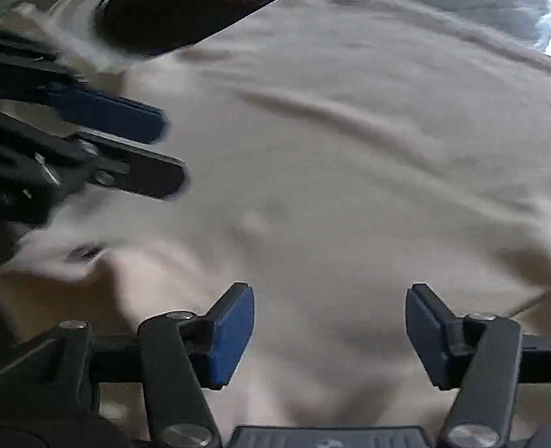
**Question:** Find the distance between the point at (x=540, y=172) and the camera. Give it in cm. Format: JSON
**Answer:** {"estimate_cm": 22.4}

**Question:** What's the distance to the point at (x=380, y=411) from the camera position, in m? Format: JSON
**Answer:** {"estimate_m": 0.154}

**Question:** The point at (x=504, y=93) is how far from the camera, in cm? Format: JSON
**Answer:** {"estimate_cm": 27.1}

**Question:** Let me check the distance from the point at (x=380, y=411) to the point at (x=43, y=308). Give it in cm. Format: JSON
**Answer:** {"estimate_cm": 12.9}

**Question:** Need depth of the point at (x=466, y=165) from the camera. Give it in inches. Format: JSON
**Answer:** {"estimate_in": 9.1}

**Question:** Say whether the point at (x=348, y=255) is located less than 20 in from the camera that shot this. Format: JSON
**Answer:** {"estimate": true}

